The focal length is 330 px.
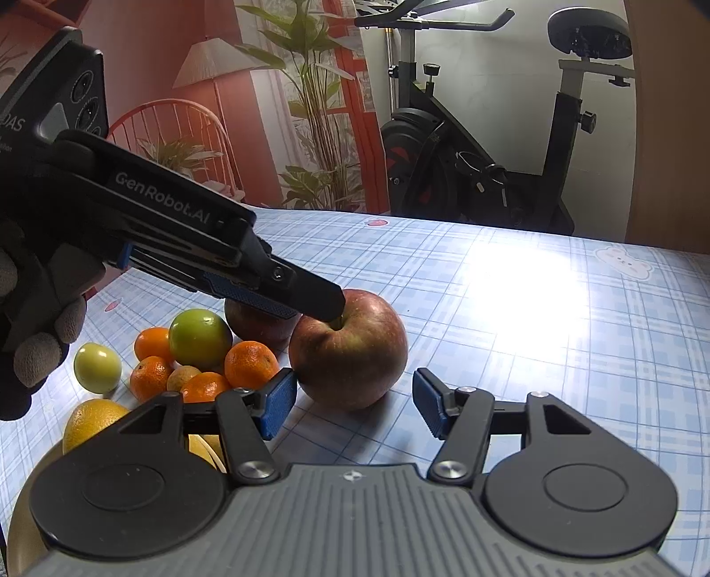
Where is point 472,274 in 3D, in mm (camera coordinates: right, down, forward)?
(105, -17, 279)

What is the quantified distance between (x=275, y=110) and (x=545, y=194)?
811mm

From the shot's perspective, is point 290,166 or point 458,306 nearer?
point 458,306

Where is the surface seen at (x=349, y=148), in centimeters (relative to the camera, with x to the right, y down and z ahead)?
(-1.0, -48.6, 104.4)

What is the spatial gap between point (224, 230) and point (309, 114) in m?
0.993

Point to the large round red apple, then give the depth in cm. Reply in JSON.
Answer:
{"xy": [349, 355], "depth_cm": 13.6}

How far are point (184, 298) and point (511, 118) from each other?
3.952ft

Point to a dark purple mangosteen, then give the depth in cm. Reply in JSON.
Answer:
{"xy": [262, 326], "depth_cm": 22.6}

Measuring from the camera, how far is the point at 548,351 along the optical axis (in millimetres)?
188

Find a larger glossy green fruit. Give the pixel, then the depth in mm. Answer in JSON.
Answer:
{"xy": [201, 340], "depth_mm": 219}

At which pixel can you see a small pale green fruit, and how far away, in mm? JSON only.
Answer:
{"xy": [96, 367], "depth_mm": 210}

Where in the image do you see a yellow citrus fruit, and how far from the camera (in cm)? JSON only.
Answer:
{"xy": [91, 422], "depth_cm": 13.2}

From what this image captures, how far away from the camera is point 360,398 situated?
0.142 metres

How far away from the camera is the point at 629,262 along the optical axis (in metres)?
0.241

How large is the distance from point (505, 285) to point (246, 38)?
973mm

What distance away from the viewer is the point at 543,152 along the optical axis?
0.957 metres

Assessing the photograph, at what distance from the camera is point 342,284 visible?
30.4cm

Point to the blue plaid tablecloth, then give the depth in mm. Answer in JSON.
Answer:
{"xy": [533, 311], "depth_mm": 222}

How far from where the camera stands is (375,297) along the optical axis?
0.511 ft

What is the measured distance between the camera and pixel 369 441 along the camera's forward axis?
16.8 centimetres

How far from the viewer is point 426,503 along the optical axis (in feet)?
0.155

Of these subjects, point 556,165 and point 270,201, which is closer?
point 556,165

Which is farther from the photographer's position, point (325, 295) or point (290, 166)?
point (290, 166)
